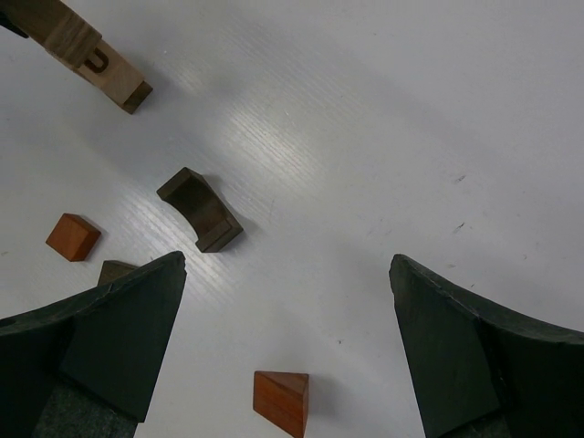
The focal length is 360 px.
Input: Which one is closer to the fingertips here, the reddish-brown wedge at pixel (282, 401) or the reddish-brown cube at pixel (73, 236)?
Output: The reddish-brown wedge
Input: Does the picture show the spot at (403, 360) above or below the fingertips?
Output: Below
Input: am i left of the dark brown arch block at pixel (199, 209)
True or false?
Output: False
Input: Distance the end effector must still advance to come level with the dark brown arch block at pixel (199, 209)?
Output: Around 9.9 cm
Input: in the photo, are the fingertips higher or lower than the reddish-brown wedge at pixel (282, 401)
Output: Higher
